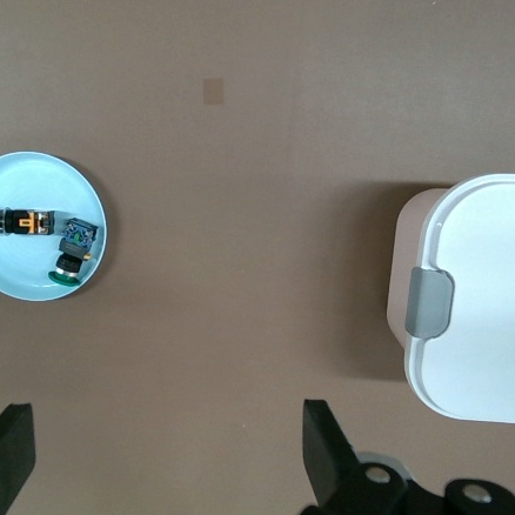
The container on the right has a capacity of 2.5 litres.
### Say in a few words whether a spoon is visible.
No, no spoon is visible.

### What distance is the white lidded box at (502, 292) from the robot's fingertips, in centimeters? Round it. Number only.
37

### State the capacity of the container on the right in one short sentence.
The container on the right has a capacity of 2.5 litres.

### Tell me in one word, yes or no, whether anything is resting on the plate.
Yes

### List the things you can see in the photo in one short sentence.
There is a light blue plate holding two small mechanical-looking parts, a white lidded box with a grey clasp, and black gripper fingers.

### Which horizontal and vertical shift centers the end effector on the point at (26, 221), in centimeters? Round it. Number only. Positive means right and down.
(-19, -5)

